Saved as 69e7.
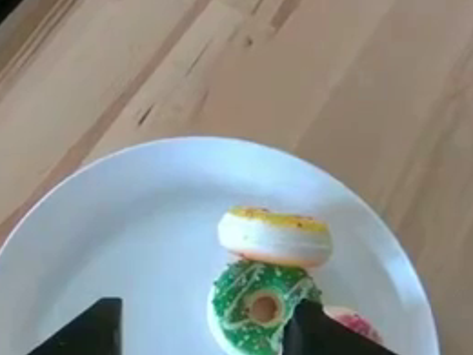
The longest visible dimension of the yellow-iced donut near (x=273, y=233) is 5.2 cm.
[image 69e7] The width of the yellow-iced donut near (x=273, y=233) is 2.2 cm.
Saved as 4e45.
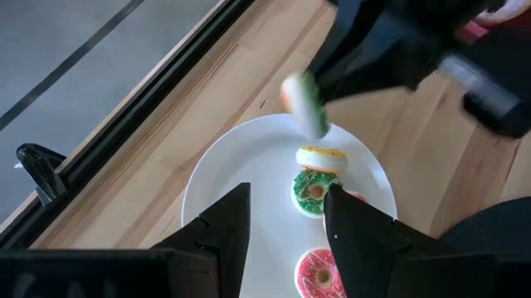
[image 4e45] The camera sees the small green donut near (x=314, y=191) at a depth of 26.8 cm.
